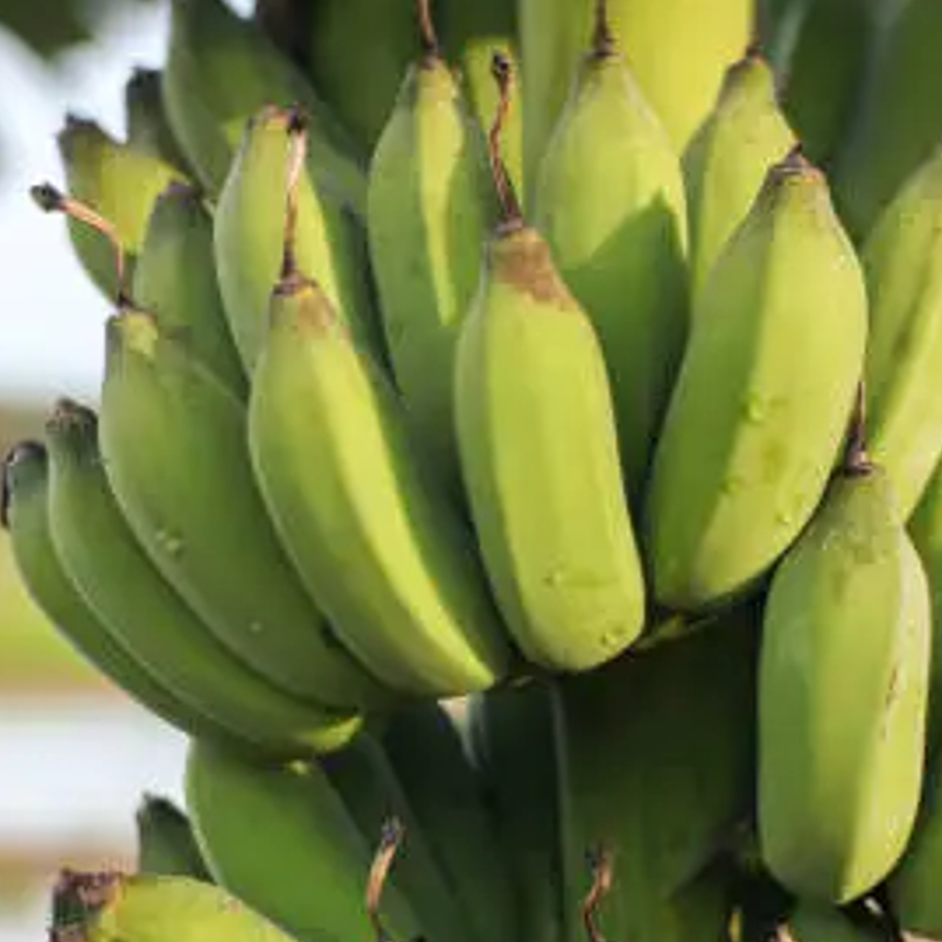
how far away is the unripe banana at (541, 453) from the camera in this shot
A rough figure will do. The unripe banana at (541, 453) sits about 86 cm away.
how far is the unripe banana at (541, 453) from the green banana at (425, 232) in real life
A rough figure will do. Straight line: 6 cm.
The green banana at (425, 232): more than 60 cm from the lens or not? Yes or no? yes
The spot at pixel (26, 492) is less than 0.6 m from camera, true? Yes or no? no
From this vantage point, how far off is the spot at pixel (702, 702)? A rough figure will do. Estimated at 93 cm.
